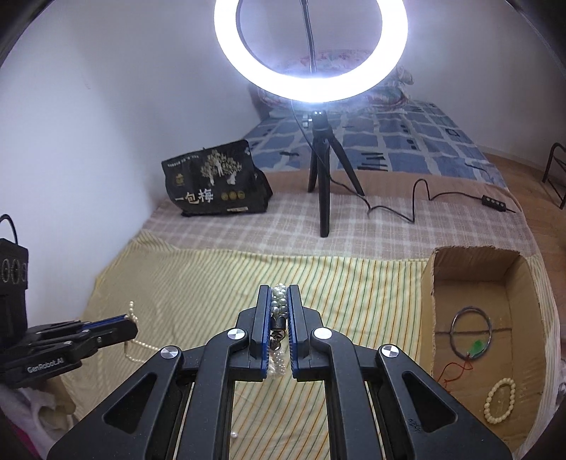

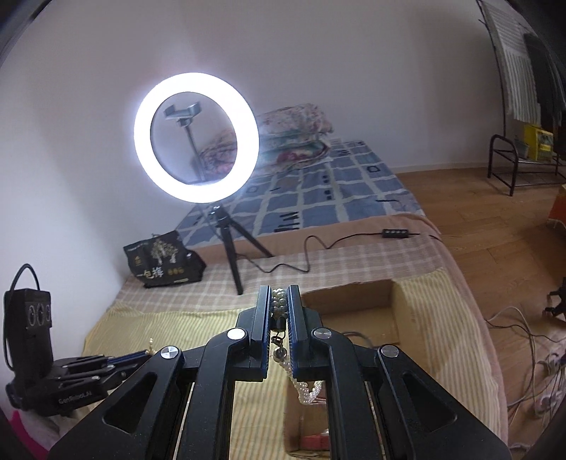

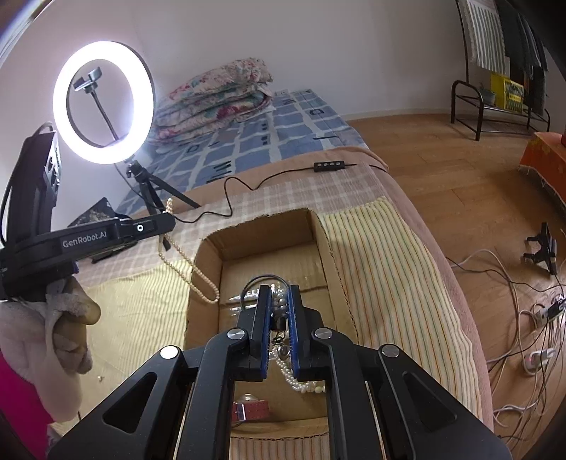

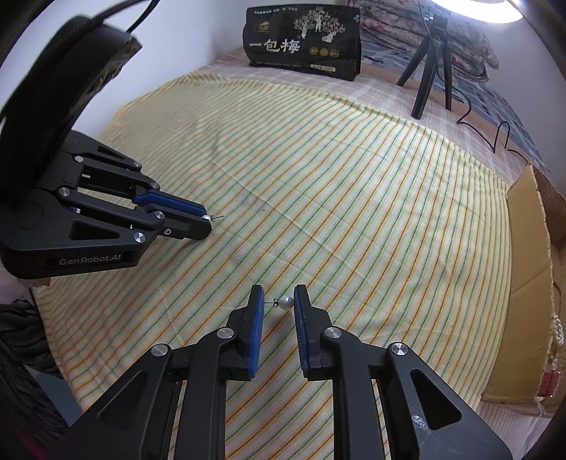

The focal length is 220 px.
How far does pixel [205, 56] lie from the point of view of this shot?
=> around 38.3cm
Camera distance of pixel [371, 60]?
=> around 41.6cm
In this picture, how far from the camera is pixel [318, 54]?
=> around 28.5cm
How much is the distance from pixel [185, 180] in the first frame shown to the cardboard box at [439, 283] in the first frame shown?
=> around 50.6cm
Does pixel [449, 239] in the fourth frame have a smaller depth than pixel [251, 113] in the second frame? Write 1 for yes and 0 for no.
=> 1
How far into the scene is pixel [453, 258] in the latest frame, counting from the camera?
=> around 13.1cm
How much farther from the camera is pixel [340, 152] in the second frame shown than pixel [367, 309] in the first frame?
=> 95.2cm
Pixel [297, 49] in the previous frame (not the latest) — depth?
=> around 103.6cm
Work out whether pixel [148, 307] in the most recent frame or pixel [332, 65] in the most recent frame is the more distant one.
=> pixel [332, 65] in the most recent frame
